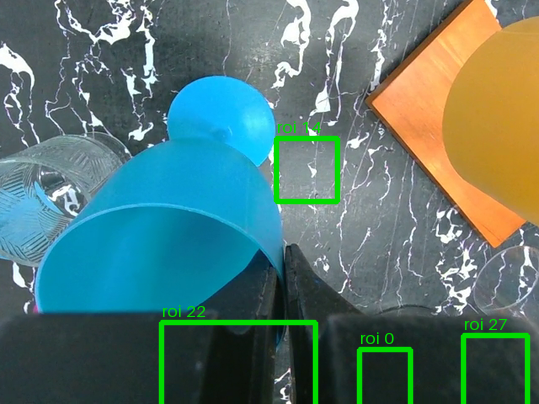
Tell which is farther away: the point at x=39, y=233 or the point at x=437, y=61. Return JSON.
{"value": "point at x=437, y=61"}
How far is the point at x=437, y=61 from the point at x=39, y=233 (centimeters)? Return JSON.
{"value_cm": 32.5}
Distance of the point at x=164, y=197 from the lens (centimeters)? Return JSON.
{"value_cm": 10.3}
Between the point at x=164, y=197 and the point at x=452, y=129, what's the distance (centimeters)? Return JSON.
{"value_cm": 12.8}
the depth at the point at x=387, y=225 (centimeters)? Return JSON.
{"value_cm": 36.7}
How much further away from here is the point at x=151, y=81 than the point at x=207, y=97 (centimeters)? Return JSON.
{"value_cm": 4.2}
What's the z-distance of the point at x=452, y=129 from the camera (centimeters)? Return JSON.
{"value_cm": 15.9}
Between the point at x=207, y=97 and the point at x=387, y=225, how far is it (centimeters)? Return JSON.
{"value_cm": 22.0}
